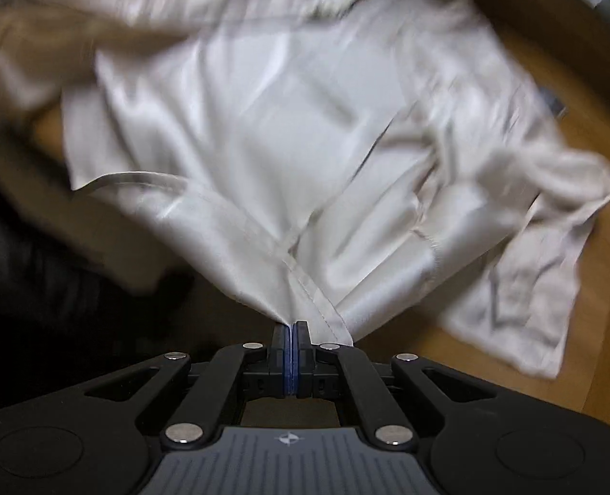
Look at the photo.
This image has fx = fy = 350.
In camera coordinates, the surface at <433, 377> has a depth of 8.4 cm.
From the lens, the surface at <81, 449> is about 4.5 cm away.
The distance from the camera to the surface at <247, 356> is 9.5 cm.
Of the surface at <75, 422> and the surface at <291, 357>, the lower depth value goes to the surface at <75, 422>.
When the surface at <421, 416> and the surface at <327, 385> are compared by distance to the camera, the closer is the surface at <421, 416>.
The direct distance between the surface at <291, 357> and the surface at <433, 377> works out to 4.2 cm.
